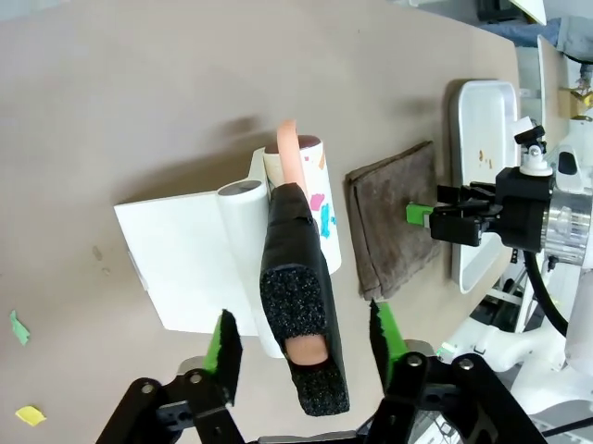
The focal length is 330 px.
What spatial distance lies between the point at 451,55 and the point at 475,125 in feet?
0.469

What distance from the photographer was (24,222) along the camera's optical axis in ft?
0.524

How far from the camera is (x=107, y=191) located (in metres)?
0.194

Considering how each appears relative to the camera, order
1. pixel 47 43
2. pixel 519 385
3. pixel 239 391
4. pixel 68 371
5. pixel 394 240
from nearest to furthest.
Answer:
1. pixel 47 43
2. pixel 68 371
3. pixel 239 391
4. pixel 394 240
5. pixel 519 385

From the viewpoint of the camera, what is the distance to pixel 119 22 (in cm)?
16.4

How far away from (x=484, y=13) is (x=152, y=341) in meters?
3.375

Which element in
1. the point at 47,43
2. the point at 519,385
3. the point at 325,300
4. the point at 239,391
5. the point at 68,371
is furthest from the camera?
the point at 519,385

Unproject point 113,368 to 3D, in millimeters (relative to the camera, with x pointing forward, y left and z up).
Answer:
(219, 148, -101)

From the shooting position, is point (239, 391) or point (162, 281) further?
point (239, 391)

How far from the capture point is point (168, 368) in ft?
0.825

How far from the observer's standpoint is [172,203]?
7.24 inches

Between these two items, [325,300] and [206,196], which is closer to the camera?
[325,300]

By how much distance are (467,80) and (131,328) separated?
1.870 feet

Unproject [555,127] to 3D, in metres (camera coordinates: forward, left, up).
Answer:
(1.590, -1.579, 0.703)

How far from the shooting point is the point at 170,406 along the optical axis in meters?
0.090

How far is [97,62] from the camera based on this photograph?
16.5 centimetres

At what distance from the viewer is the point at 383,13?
1.017 feet

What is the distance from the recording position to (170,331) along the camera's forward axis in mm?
247

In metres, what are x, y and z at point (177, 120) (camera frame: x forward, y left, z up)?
(0.212, 0.087, 0.083)

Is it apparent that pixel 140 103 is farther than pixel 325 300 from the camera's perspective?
Yes

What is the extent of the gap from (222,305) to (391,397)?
0.147 m

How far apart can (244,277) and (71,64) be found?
0.175 metres

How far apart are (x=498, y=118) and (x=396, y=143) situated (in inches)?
15.17
